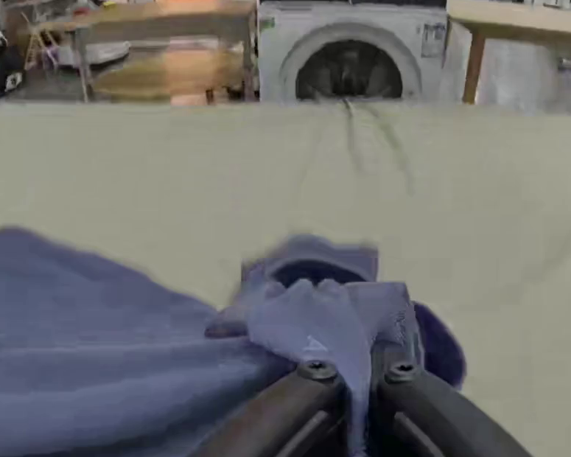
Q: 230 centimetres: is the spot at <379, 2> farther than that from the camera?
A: no
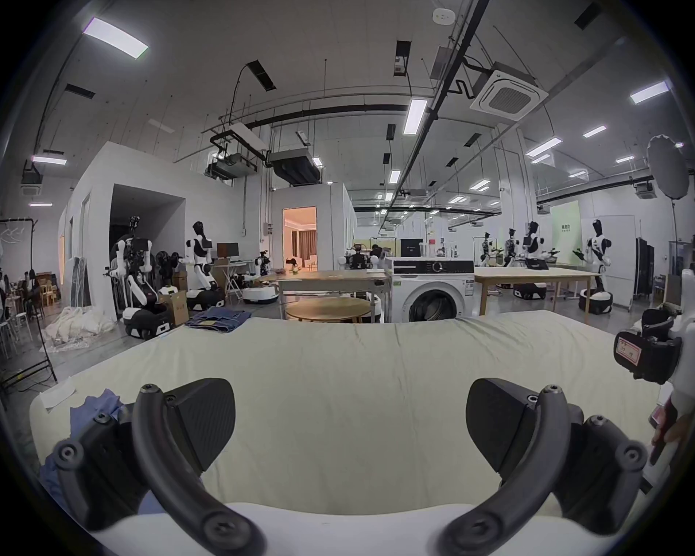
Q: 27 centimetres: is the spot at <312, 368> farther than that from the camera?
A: yes
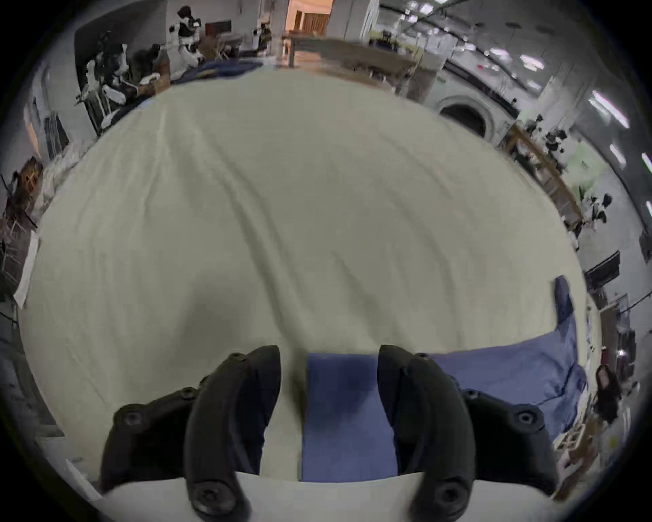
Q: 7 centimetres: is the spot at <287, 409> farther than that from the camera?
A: yes
